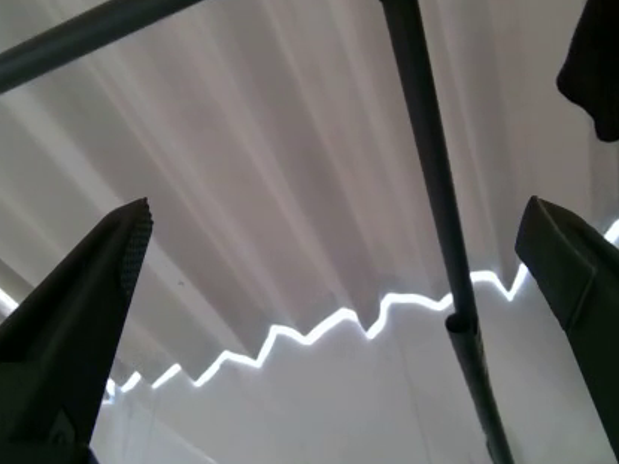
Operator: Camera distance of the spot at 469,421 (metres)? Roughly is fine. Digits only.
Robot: 1.16
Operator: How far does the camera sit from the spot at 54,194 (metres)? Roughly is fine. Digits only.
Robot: 1.11
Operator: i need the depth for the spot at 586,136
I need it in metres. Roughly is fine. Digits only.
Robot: 1.15
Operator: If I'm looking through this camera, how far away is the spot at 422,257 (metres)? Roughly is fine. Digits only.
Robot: 1.39
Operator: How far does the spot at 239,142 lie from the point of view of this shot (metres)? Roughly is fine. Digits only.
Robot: 1.08
